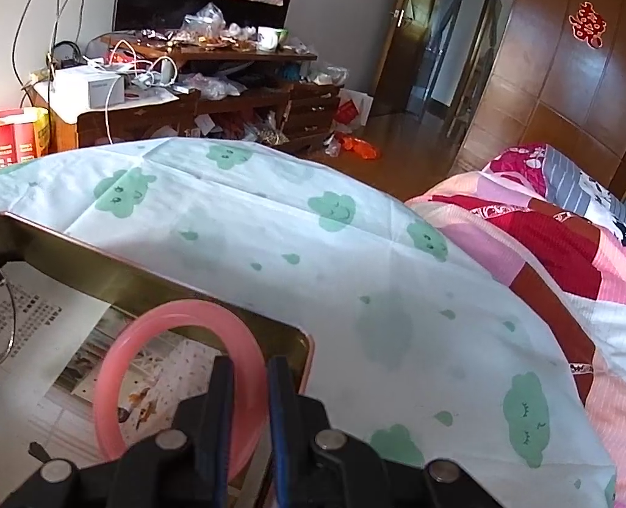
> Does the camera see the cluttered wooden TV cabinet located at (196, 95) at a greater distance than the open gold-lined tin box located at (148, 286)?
Yes.
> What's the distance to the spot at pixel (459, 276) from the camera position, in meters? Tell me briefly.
The depth of the spot at pixel (459, 276) is 0.313m.
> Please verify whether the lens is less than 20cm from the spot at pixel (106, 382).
Yes.
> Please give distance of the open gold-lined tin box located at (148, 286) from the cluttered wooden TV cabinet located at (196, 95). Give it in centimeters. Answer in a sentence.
The Euclidean distance from the open gold-lined tin box located at (148, 286) to the cluttered wooden TV cabinet located at (196, 95) measures 115.9cm.
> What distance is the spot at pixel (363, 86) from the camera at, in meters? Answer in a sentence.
Looking through the camera, the spot at pixel (363, 86) is about 2.835m away.
